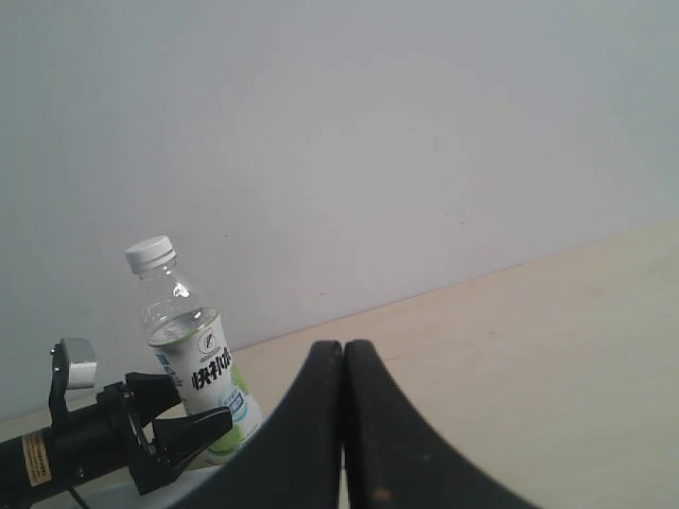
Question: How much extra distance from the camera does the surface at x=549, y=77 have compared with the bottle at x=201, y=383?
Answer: Around 0.138 metres deeper.

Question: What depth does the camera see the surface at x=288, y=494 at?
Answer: Roughly 0.063 metres from the viewpoint.

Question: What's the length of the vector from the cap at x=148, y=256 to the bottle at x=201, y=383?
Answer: Close to 0.124 metres.

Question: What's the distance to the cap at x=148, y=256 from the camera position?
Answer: Roughly 0.447 metres from the viewpoint.

